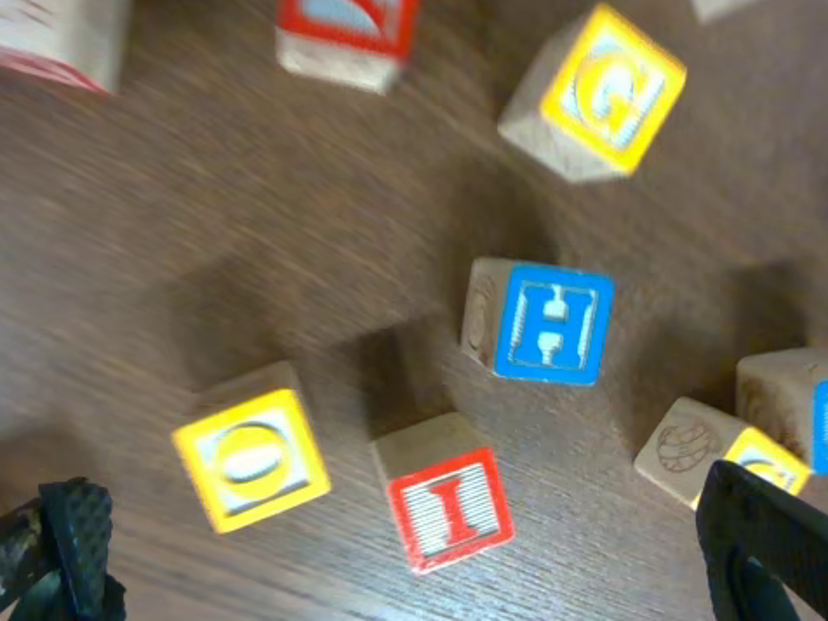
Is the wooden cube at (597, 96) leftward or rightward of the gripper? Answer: Right
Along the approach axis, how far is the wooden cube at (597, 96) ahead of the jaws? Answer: 0.082 m
